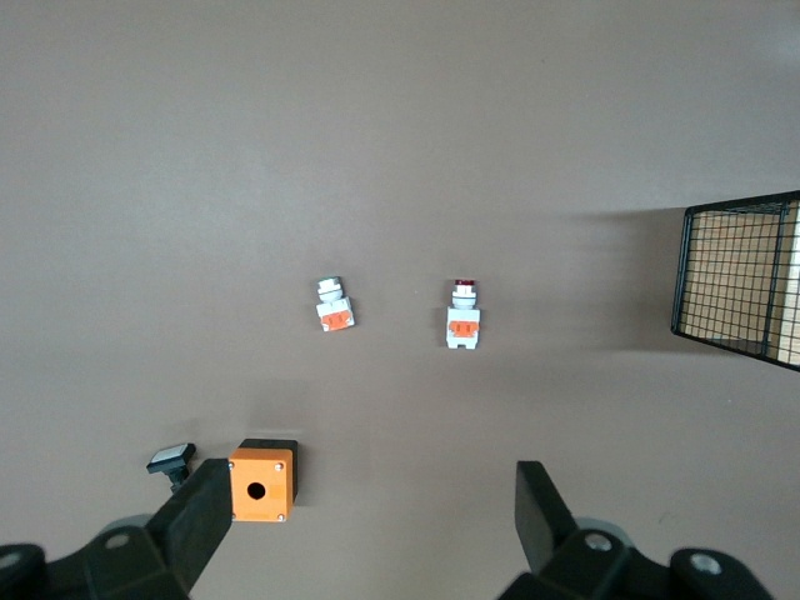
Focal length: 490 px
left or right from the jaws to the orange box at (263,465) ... left
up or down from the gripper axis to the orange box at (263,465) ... down
